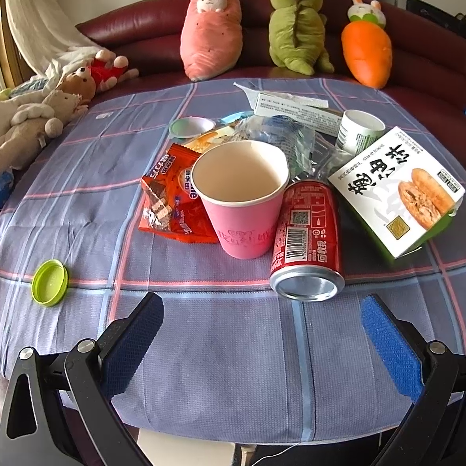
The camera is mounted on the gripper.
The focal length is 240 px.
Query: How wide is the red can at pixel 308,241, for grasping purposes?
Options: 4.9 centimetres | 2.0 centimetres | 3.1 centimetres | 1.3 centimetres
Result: 4.9 centimetres
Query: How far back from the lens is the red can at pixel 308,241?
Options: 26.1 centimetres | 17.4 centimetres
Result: 17.4 centimetres
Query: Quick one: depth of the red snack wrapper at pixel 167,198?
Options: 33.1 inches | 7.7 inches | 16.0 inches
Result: 7.7 inches
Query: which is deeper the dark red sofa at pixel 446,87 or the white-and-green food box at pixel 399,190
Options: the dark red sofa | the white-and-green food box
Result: the dark red sofa
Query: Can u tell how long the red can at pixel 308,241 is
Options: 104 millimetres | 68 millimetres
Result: 104 millimetres
